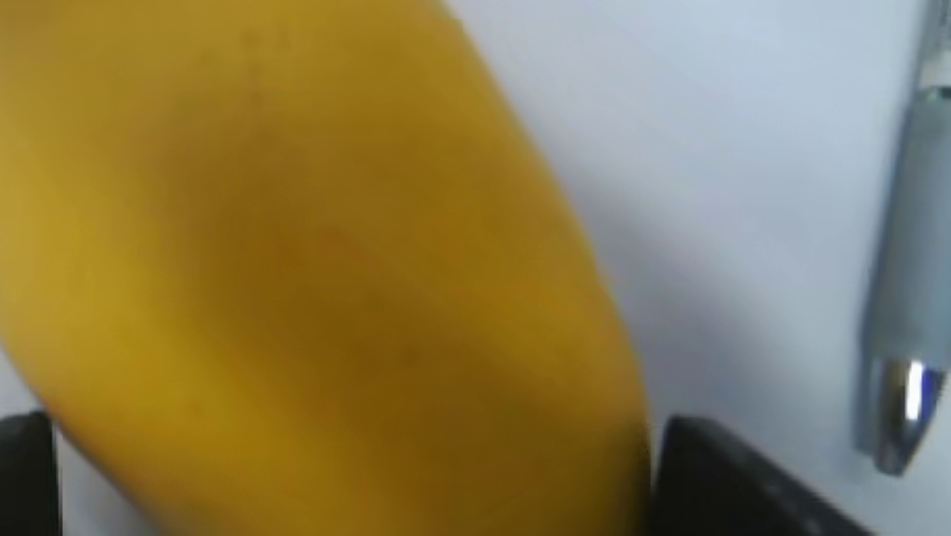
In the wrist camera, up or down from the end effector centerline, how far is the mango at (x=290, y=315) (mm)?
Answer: up: 30
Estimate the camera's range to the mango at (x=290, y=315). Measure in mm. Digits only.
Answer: 96
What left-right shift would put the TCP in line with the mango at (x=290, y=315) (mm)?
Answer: left: 6
